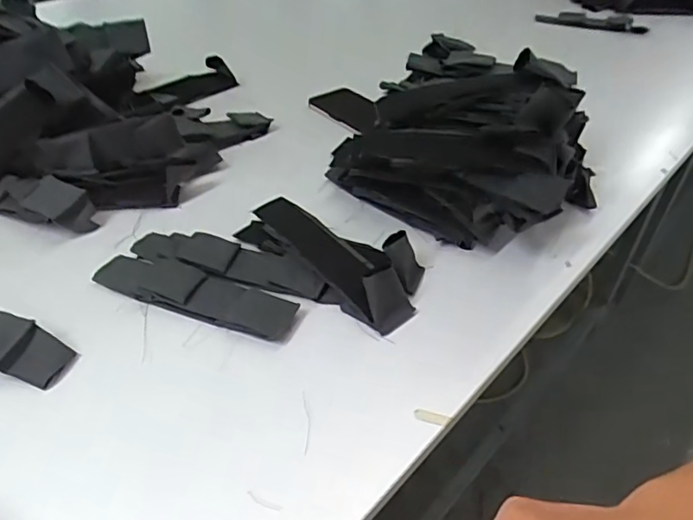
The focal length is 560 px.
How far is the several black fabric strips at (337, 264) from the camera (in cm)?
55.0
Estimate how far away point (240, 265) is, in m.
0.542
